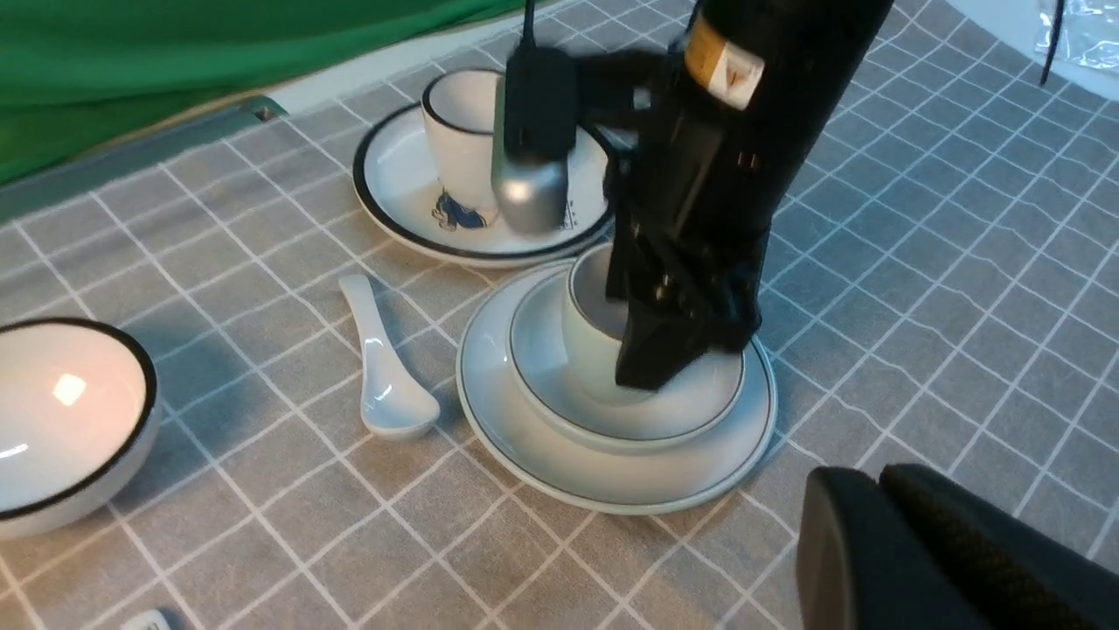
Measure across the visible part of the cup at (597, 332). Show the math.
Actual size ≈ 7.9 cm
Endpoints: (577, 257), (617, 405)
Size in the image = √((617 - 577)² + (405 - 257)²) = 153 px
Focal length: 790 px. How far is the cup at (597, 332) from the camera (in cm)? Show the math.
Depth = focal length × actual size / size in the image = 790 × 7.9 / 153 = 40.8 cm
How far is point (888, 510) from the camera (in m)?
0.101
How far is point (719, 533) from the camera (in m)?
0.408
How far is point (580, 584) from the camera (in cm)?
38.1
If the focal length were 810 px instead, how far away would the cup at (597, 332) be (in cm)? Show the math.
Depth = focal length × actual size / size in the image = 810 × 7.9 / 153 = 41.8 cm
